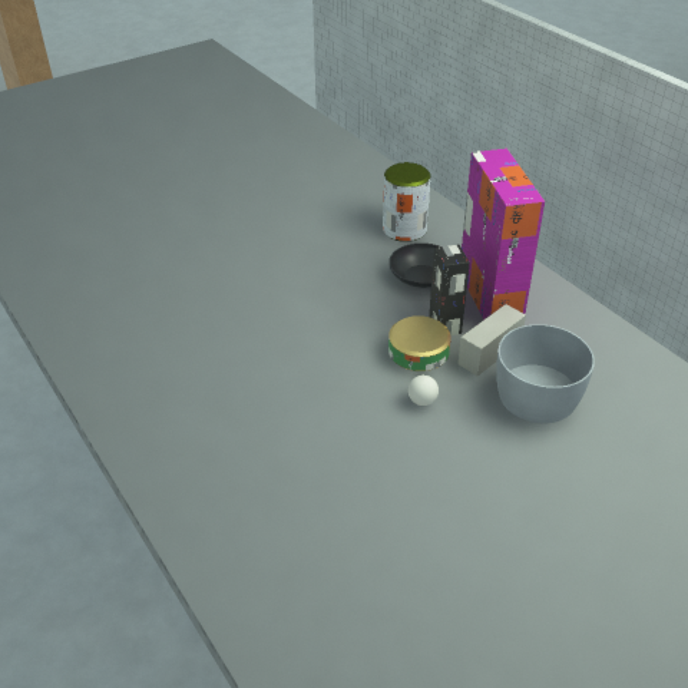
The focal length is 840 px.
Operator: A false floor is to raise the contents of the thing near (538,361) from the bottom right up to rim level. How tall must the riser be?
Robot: about 6.5 cm
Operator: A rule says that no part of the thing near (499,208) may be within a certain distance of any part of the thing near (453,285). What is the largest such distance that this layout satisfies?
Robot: about 4.1 cm
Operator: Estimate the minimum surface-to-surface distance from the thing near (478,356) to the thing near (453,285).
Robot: about 3.7 cm
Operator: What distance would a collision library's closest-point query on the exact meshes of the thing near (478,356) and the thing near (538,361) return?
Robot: about 1.9 cm
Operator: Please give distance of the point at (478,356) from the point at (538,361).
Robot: about 8.9 cm
